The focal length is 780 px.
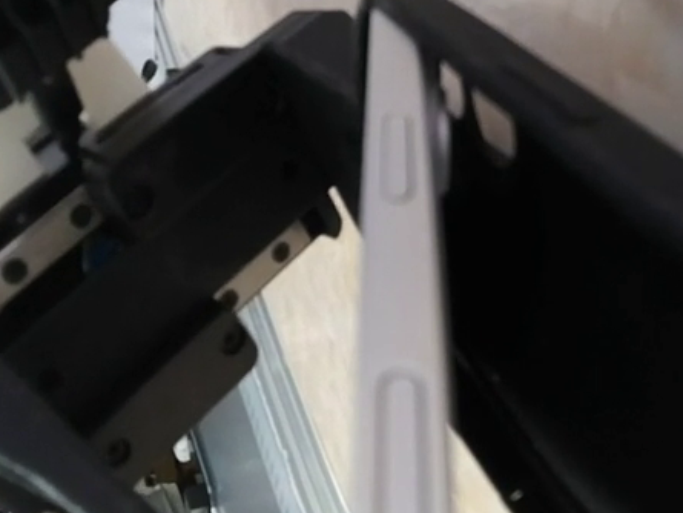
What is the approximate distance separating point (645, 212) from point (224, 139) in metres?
0.12

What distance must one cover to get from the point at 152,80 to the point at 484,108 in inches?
25.71

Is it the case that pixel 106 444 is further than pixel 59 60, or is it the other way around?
pixel 106 444

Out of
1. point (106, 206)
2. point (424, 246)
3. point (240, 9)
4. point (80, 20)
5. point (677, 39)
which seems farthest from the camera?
point (240, 9)

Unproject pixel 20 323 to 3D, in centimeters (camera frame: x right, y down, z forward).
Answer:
(-7.2, 1.5, 17.0)

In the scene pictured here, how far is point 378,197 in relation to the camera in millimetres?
83

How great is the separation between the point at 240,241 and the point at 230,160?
0.02 metres

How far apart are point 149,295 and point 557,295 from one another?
11.0 centimetres

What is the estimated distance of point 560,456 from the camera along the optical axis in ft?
0.36

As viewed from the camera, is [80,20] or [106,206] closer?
[80,20]

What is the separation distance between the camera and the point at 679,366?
7.9 centimetres

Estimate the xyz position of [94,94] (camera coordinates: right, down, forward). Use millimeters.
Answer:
(-59, -38, 179)

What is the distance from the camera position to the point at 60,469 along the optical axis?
0.396 feet

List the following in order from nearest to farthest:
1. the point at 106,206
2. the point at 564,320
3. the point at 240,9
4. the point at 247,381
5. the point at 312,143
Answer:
1. the point at 564,320
2. the point at 106,206
3. the point at 312,143
4. the point at 240,9
5. the point at 247,381

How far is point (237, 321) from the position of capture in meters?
0.19

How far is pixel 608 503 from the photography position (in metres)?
0.10

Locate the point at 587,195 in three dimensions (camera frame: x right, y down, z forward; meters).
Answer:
(0.026, -0.006, 0.081)

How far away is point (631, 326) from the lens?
84 mm

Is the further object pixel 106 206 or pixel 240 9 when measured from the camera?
pixel 240 9

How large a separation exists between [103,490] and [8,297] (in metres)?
0.07

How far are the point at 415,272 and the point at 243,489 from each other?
592 mm

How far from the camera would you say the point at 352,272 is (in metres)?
0.29

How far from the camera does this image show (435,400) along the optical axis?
61 millimetres
